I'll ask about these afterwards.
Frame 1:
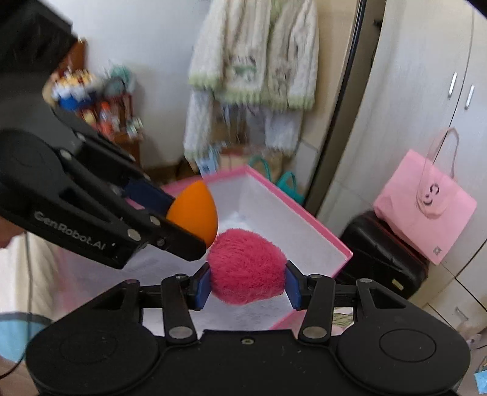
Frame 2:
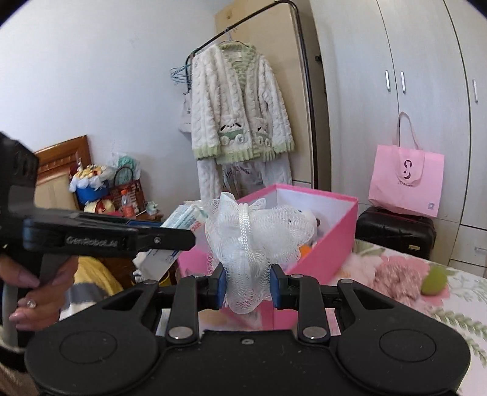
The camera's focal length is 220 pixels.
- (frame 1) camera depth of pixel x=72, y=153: 9.5 centimeters
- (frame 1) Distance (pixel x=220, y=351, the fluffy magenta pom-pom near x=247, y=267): 7.7 centimeters
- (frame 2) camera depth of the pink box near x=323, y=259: 29.8 centimeters
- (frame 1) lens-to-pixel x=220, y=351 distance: 5.1 centimeters
